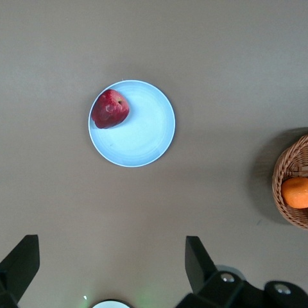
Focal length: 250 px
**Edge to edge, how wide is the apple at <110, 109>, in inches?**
Something like 3 inches.

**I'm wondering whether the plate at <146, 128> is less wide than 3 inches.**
No.

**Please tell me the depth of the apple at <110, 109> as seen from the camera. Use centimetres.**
The depth is 52 centimetres.

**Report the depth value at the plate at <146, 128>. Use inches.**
Roughly 23 inches.

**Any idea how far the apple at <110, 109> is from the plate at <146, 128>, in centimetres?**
Around 11 centimetres, point to point.

